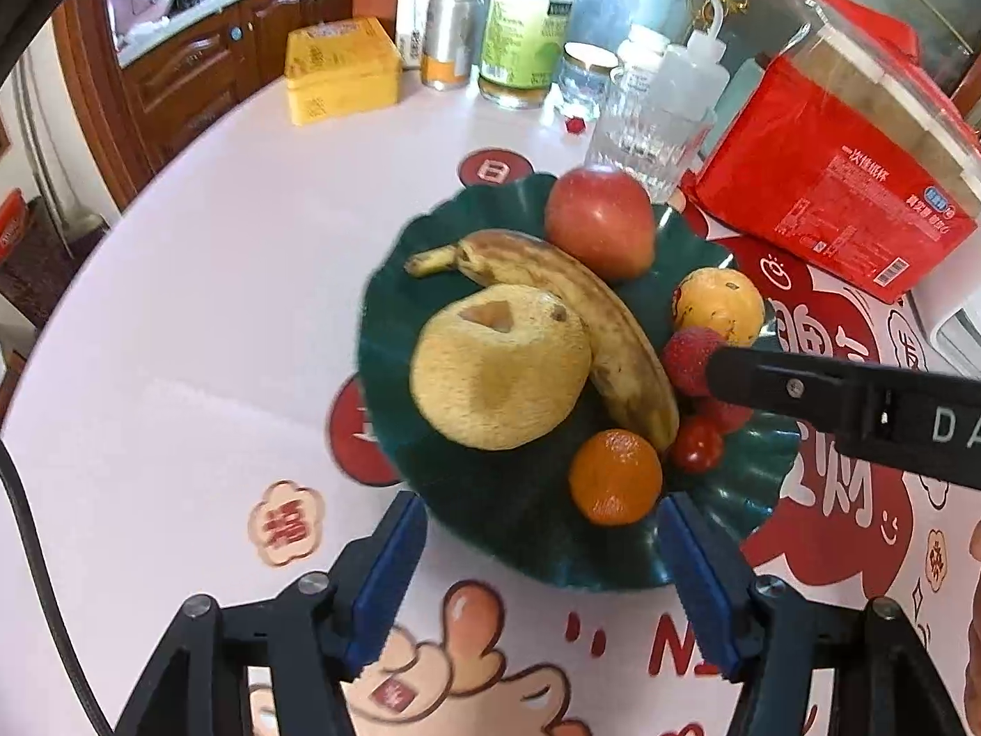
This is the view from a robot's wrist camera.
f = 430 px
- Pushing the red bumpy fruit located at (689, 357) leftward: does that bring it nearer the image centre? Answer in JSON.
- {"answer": "yes"}
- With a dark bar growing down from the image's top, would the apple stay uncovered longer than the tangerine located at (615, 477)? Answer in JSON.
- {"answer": "no"}
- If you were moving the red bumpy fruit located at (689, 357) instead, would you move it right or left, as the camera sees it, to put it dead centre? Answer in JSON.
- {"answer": "left"}
